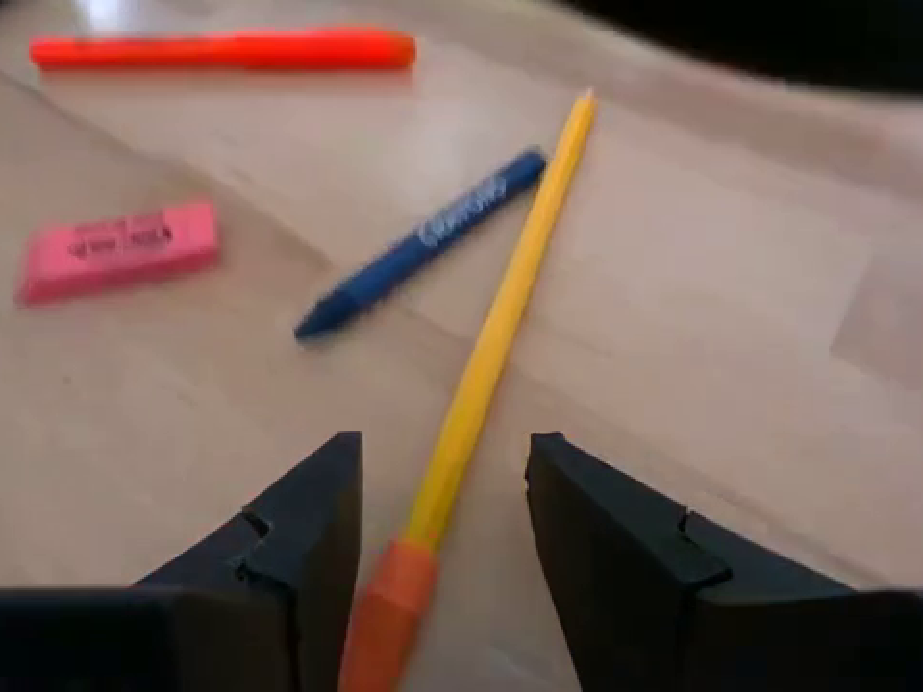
- Suppose someone mistakenly exchanged the positions of the blue crayon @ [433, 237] and the pink eraser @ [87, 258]. Would the pink eraser end up on the left or right of the blue crayon from this camera's view?
A: right
B: left
- A
- If image x increased to the left instead, would the x of the pink eraser minus the x of the blue crayon be negative or positive?
A: negative
B: positive
- B
